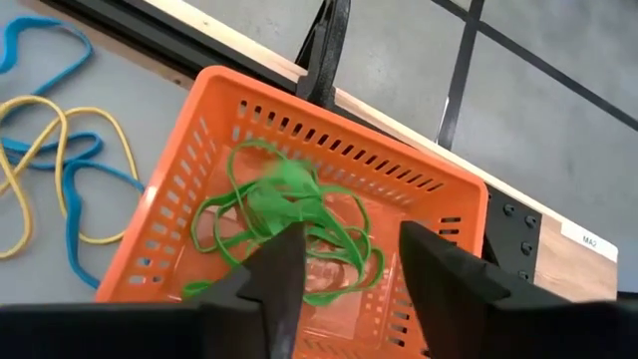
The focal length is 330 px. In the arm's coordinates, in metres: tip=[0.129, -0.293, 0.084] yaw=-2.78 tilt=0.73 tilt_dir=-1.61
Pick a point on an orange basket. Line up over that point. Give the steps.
Orange basket: at (199, 120)
Where the gripper would land: (295, 252)
Error right in the image ~ -0.055 m
Error up in the image ~ 0.051 m
Image right, in the arm's axes = (cos(yaw), sin(yaw)) = (cos(-2.78), sin(-2.78)) = (-0.935, -0.354)
Image up, in the arm's axes = (-sin(yaw), cos(yaw)) = (0.354, -0.935)
Move = error right * image right + error up * image up = -0.055 * (-0.935, -0.354) + 0.051 * (0.354, -0.935) = (0.069, -0.028) m
New position = tip + move = (0.129, -0.293) + (0.069, -0.028) = (0.198, -0.321) m
Distance to move = sqrt(0.069**2 + (-0.028)**2) = 0.074 m
Already lined up (within 0.02 m)? 0.074 >= 0.02, so no
